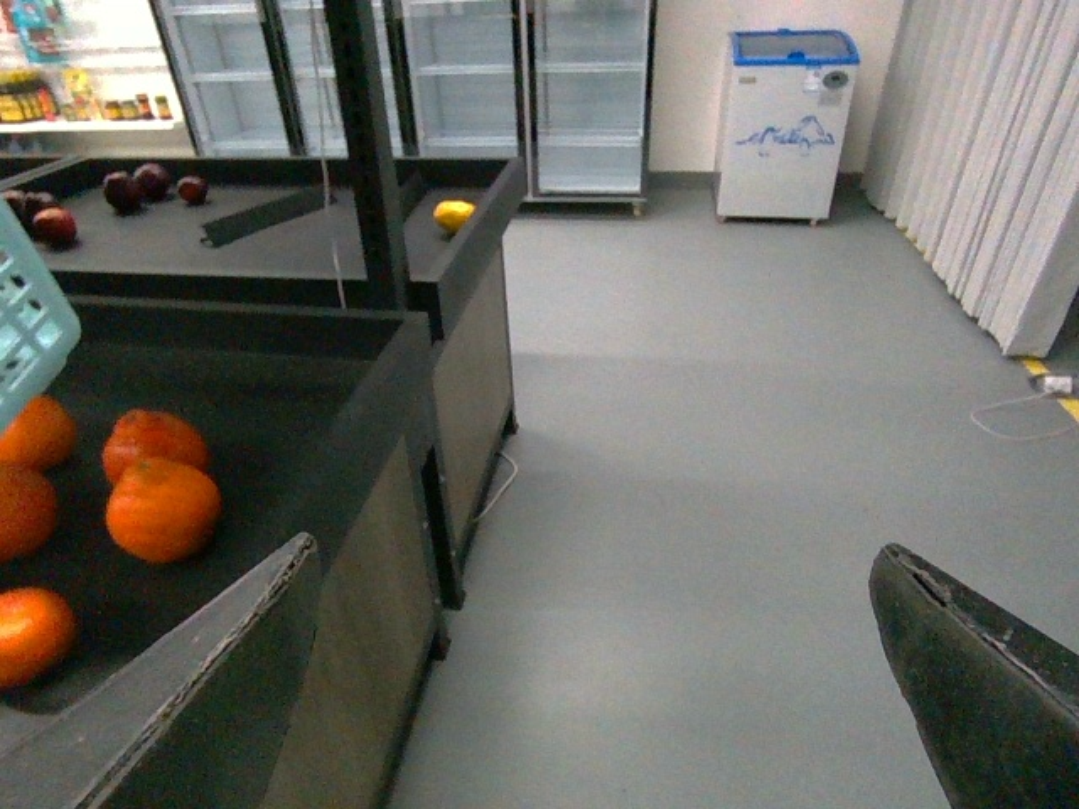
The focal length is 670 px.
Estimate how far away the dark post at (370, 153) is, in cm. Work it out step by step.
Physical span ≈ 5.4 cm
Edge pixels: (349, 157), (391, 151)
Span in pixels = √((391 − 349)² + (157 − 151)²) = 42 px
Depth = focal length × physical span ÷ span in pixels = 670 × 5.4 ÷ 42 = 86.1 cm
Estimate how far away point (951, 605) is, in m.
0.083
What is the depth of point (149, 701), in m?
0.066
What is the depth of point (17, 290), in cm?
45.2
